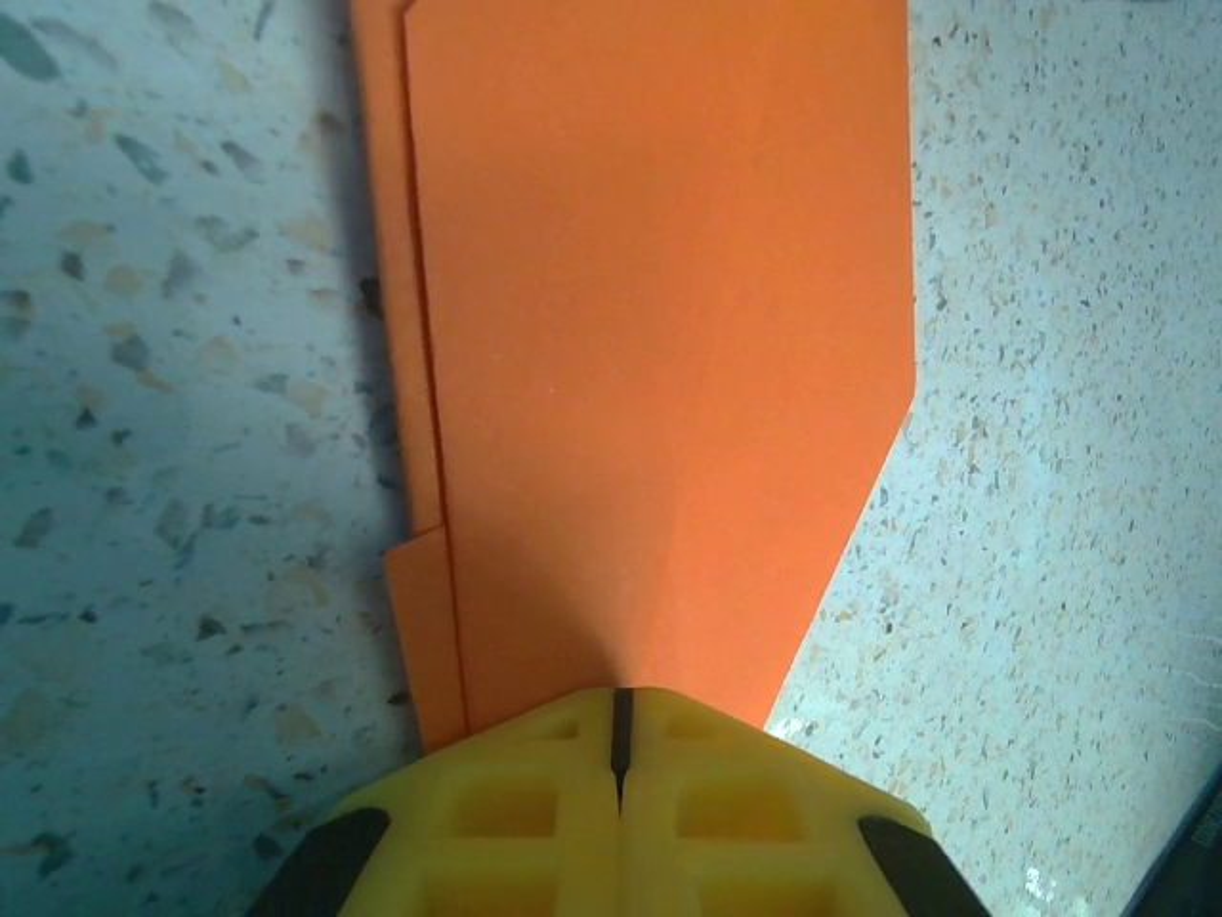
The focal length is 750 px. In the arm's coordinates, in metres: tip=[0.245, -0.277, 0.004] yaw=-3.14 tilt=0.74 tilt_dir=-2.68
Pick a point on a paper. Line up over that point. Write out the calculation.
Paper: at (650, 325)
Going straight down, the gripper lands at: (606, 721)
Gap right in the image ≈ 0.006 m
Gap up in the image ≈ 0.050 m
Image right, in the arm's axes = (cos(yaw), sin(yaw)) = (cos(-3.14), sin(-3.14)) = (-1.000, -0.002)
Image up, in the arm's axes = (-sin(yaw), cos(yaw)) = (0.002, -1.000)
Move = gap right * image right + gap up * image up = 0.006 * (-1.000, -0.002) + 0.050 * (0.002, -1.000) = (-0.006, -0.050) m
Goal = tip + move = (0.245, -0.277) + (-0.006, -0.050) = (0.239, -0.327) m
Distance to move = sqrt((-0.006)^2 + (-0.050)^2) = 0.050 m
Lined up before the move (within 0.02 m)? 0.050 >= 0.02, so no
